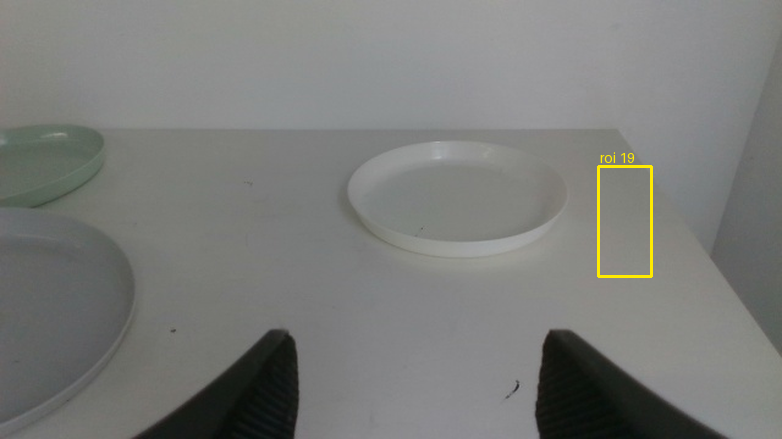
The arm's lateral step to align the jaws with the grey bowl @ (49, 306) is 236 mm to the left.
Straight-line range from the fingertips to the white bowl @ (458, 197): 376 mm.
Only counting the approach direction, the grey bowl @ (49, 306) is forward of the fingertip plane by 226 mm.
